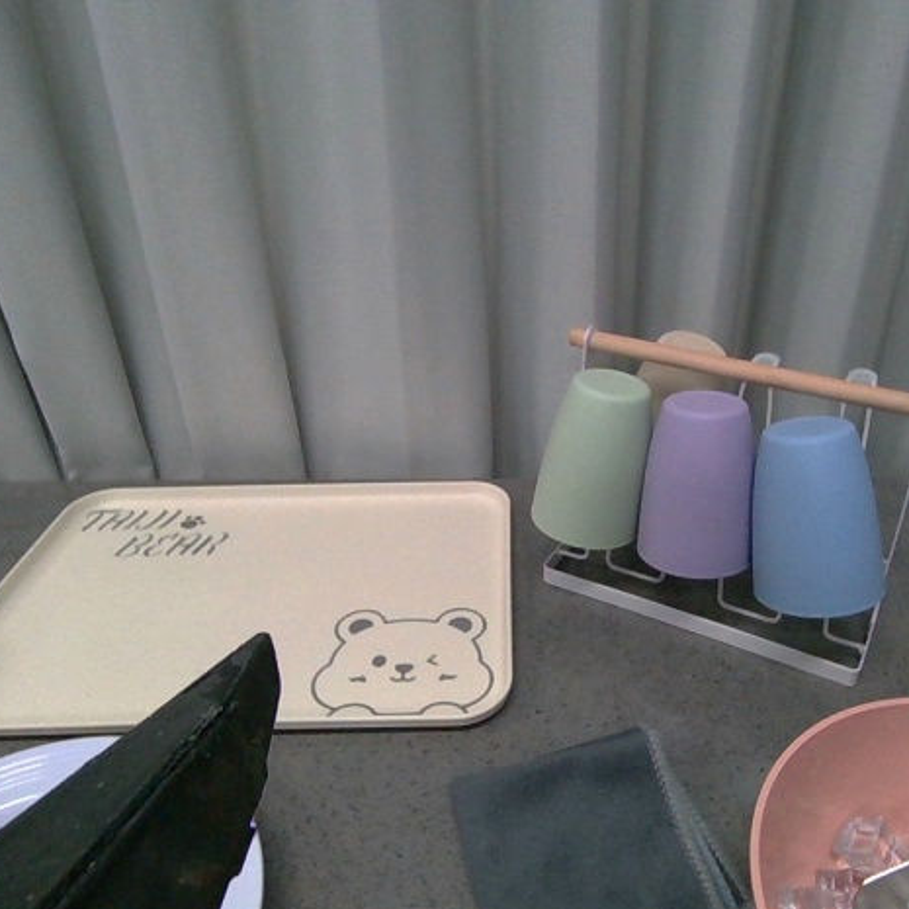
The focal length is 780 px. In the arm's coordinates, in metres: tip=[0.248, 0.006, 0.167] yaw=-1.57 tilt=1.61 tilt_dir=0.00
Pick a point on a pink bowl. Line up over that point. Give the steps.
Pink bowl: pixel (865, 761)
Going straight down, the gripper lands: below the image
Error right in the image ≈ 0.145 m
Error up in the image ≈ 0.181 m
Image right, in the arm's axes = (cos(yaw), sin(yaw)) = (cos(-1.57), sin(-1.57)) = (0.001, -1.000)
Image up, in the arm's axes = (-sin(yaw), cos(yaw)) = (1.000, 0.001)
Move = error right × image right + error up × image up = 0.145 × (0.001, -1.000) + 0.181 × (1.000, 0.001) = (0.181, -0.145) m
Target = tip + move = (0.248, 0.006) + (0.181, -0.145) = (0.429, -0.139) m
Distance to move = √(0.181² + (-0.145)²) = 0.232 m
Lined up before moving (within 0.02 m)? 0.232 ≥ 0.02, so no
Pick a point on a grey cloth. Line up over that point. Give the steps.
Grey cloth: pixel (587, 841)
Going straight down, the gripper lands: below the image
Error right in the image ≈ 0.016 m
Error up in the image ≈ 0.186 m
Image right, in the arm's axes = (cos(yaw), sin(yaw)) = (cos(-1.57), sin(-1.57)) = (0.001, -1.000)
Image up, in the arm's axes = (-sin(yaw), cos(yaw)) = (1.000, 0.001)
Move = error right × image right + error up × image up = 0.016 × (0.001, -1.000) + 0.186 × (1.000, 0.001) = (0.186, -0.016) m
Target = tip + move = (0.248, 0.006) + (0.186, -0.016) = (0.434, -0.010) m
Distance to move = √(0.186² + (-0.016)²) = 0.187 m
Lined up before moving (within 0.02 m)? 0.187 ≥ 0.02, so no
